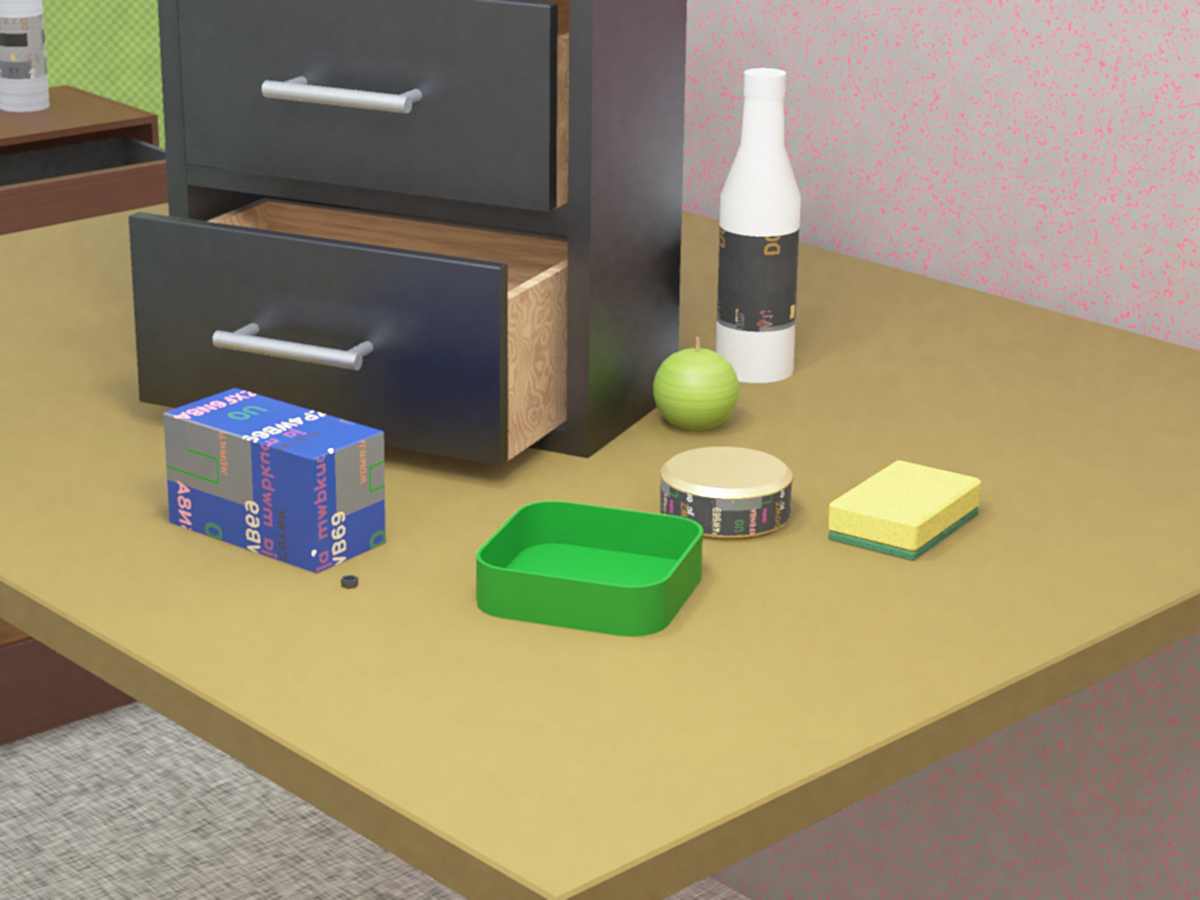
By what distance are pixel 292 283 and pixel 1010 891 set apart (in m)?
0.987

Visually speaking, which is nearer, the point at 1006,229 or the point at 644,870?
the point at 644,870

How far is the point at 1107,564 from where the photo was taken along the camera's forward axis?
4.805ft

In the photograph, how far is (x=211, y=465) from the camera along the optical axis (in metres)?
1.468

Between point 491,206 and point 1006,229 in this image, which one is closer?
point 491,206

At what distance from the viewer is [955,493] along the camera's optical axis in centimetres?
150.5

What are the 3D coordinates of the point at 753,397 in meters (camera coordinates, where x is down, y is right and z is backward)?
(-0.039, 0.114, -1.754)

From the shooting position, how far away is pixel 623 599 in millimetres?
1349

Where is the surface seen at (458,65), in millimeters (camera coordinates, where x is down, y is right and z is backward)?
(-255, -94, -1562)

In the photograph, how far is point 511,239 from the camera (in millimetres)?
1689

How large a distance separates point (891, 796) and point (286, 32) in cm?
103.1

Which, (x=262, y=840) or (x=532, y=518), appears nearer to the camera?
(x=532, y=518)

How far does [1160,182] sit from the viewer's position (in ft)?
6.176

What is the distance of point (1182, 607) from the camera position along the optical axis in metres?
1.420

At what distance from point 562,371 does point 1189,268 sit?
0.563 metres

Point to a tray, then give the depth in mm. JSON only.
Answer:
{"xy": [590, 557], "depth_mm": 1458}

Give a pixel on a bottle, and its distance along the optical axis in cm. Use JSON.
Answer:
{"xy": [759, 241], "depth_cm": 174.7}

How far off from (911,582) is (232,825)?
1338 millimetres

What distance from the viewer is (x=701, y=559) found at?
1.430 metres
